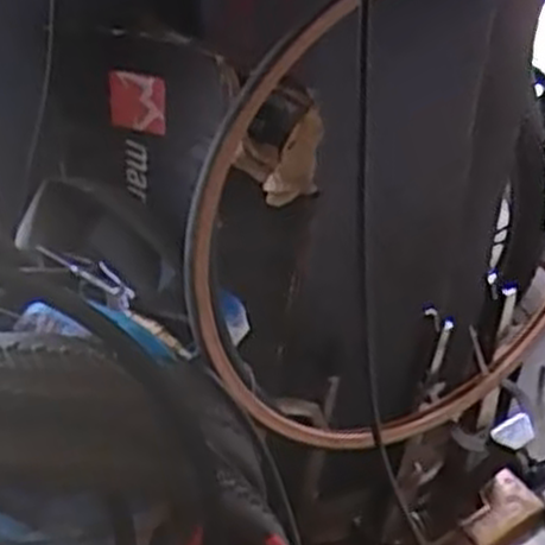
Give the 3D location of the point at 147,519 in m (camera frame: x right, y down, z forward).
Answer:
(-0.145, 0.289, 1.084)

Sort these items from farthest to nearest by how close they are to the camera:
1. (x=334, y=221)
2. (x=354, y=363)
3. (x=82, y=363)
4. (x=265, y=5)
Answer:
(x=354, y=363)
(x=334, y=221)
(x=265, y=5)
(x=82, y=363)

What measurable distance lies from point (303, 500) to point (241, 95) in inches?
30.22

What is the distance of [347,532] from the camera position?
4.998 ft

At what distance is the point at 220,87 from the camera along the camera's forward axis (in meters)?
0.964

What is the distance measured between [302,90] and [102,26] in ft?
0.735

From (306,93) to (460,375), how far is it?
52.7 centimetres

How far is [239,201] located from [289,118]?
0.115 metres

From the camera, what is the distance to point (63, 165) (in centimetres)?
116.3

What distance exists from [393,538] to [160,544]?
0.489 meters

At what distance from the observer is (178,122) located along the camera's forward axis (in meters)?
1.063

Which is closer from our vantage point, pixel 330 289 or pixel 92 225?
pixel 92 225

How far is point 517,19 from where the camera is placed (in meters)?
1.143

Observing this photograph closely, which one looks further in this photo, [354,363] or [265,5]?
[354,363]

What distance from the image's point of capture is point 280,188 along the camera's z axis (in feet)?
3.305

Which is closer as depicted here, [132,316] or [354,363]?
[132,316]

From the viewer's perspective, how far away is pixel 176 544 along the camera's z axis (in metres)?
1.111

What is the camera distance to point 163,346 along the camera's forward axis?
1.025 metres

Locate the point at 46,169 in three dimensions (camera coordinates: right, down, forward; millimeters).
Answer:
(-284, -131, 1172)

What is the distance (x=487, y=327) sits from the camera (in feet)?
4.301

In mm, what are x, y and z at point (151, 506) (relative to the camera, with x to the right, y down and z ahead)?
(-137, 265, 1053)

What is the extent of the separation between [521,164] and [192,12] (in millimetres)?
699

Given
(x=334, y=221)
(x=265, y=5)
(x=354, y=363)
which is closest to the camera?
(x=265, y=5)
